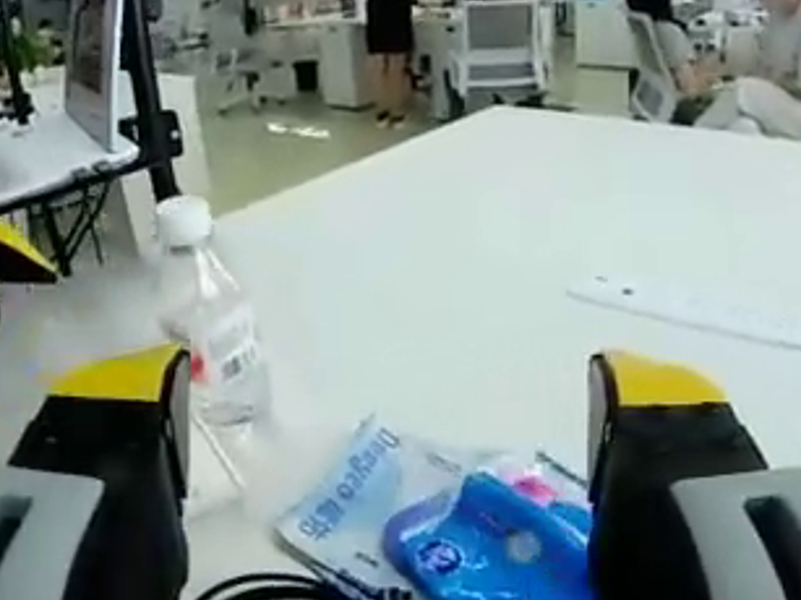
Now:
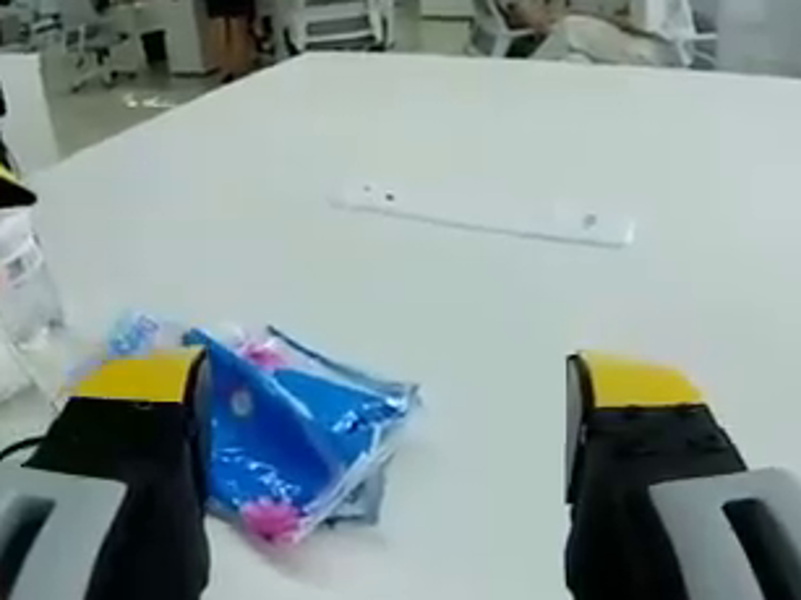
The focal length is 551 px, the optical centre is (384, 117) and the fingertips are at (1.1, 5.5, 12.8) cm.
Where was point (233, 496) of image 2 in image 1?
out of view
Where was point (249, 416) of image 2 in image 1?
[532, 561]
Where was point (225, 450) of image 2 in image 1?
[497, 594]
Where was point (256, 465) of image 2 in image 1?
out of view
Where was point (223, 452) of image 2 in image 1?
[494, 596]
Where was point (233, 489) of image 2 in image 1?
out of view
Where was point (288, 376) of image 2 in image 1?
[570, 513]
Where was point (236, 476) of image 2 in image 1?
out of view
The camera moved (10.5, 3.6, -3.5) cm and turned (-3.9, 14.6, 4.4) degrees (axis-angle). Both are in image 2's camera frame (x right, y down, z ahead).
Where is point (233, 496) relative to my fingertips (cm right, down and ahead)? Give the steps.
In image 1: out of view, so can't triangulate
Depth by eye ≈ 21.4 cm
Right of the camera ≈ -7.3 cm
Down from the camera ≈ 18.5 cm
From the fingertips = (right, down, depth) - fingertips = (-7.3, 18.5, 21.4) - (1.1, 5.5, 12.8) = (-8.4, 13.0, 8.6) cm
Between the fingers? no
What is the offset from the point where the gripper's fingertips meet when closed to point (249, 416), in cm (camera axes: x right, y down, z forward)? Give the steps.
In image 1: (532, 561)
Lens distortion: too large to triangulate
Depth by eye ≈ 25.3 cm
Right of the camera ≈ -7.1 cm
Down from the camera ≈ 15.7 cm
From the fingertips = (right, down, depth) - fingertips = (-7.1, 15.7, 25.3) - (1.1, 5.5, 12.8) = (-8.2, 10.2, 12.5) cm
Between the fingers? no
